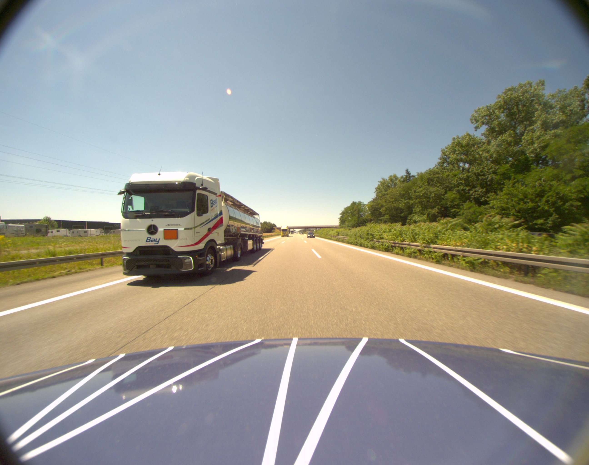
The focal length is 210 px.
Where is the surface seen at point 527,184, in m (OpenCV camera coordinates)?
(37.85, -8.15, 33.74)

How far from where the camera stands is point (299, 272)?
850 cm

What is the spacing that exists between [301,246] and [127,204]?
54.6 ft

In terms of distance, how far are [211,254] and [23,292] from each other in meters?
5.71

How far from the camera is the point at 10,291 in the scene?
21.8 feet

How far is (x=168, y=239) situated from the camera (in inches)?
253

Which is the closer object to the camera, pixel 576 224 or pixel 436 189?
pixel 576 224

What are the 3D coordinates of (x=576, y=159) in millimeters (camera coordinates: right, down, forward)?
(35943, -9693, 26457)

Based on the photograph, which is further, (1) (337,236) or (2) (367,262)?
(1) (337,236)

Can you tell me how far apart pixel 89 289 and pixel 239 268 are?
5.11 metres

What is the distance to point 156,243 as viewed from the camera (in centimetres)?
647

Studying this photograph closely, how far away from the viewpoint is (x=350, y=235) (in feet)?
79.3

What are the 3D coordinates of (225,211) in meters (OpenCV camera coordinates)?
(-3.46, -1.13, 10.27)

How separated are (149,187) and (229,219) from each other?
13.4 feet

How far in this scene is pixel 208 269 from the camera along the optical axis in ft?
25.6

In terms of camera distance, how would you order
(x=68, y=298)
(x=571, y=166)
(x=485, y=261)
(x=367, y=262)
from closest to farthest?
(x=68, y=298), (x=485, y=261), (x=367, y=262), (x=571, y=166)

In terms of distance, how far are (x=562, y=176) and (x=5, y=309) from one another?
50.1m

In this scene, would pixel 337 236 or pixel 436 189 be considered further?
pixel 436 189

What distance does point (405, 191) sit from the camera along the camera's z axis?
191 ft

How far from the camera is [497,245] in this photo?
7.10m

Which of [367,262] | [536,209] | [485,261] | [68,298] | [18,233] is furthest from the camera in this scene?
[18,233]

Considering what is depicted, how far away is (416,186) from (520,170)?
23.0m

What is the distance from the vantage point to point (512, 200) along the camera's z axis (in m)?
28.9
